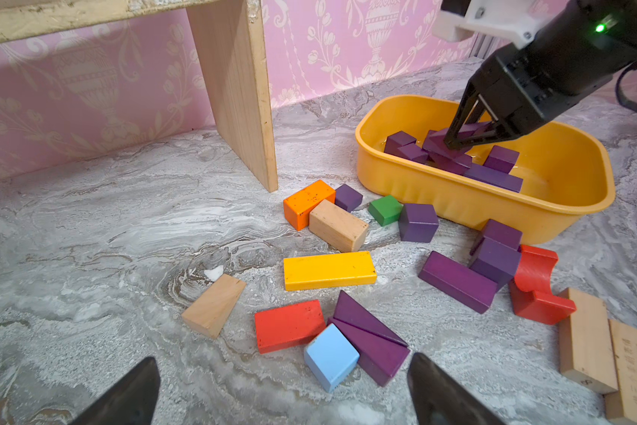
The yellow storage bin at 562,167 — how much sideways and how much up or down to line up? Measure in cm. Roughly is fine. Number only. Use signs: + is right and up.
34, 1
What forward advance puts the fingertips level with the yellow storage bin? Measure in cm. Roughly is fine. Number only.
24
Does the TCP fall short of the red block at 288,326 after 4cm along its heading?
Yes
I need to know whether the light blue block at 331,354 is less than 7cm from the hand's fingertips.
No
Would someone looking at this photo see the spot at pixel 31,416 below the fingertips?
Yes
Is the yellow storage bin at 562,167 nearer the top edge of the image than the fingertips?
Yes
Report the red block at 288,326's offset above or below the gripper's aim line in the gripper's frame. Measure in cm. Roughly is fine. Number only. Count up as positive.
-9
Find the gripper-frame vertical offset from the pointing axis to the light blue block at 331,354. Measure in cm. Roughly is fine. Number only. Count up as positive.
-8
